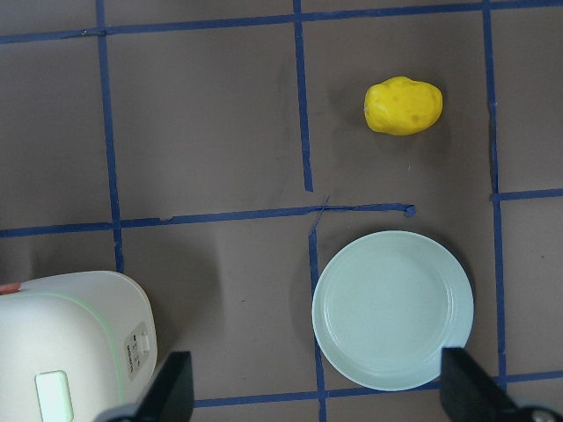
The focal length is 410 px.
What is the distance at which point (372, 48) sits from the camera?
1.691 feet

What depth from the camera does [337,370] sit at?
534mm

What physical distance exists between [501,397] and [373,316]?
16.73 inches

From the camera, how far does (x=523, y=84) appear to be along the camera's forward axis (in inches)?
20.51

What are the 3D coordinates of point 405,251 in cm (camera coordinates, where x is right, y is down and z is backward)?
(15.1, 5.5, -51.9)

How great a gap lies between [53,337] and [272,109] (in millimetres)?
343

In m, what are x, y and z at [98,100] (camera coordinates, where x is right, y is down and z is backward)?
(-0.238, -0.136, -0.511)

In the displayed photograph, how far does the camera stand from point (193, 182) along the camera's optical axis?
52.0 cm

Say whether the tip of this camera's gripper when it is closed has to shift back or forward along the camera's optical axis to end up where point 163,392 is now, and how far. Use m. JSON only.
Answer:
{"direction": "back", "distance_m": 0.043}

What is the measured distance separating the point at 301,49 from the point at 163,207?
0.27m

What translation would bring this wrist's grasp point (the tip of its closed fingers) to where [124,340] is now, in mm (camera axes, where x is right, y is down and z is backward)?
(-170, 70, -240)

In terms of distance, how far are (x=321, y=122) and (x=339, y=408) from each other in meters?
0.38

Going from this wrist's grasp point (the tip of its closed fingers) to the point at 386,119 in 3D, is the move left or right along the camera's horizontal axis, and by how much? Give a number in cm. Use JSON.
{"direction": "right", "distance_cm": 10.6}

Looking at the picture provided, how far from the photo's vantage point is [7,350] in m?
0.34

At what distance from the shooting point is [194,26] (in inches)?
20.10

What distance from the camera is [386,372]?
0.53 metres

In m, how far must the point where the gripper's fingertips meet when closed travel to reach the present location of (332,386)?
0.42

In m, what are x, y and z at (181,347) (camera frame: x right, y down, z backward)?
(-0.137, 0.182, -0.529)

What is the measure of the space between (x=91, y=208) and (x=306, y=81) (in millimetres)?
319

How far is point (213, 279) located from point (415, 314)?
0.27 m

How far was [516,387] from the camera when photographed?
539mm

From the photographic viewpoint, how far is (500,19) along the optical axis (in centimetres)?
51.7
